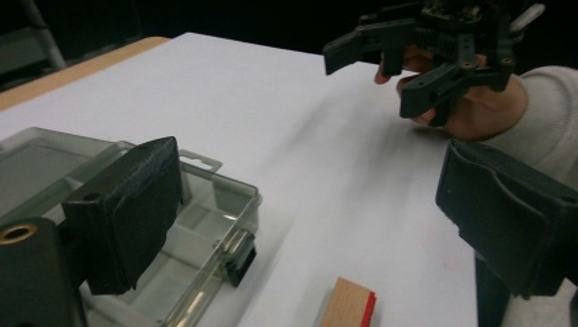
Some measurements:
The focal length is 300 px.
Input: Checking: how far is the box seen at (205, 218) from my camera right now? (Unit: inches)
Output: 9.2 in
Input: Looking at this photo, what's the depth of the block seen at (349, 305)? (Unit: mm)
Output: 169 mm
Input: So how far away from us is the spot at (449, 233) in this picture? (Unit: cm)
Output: 22.9 cm
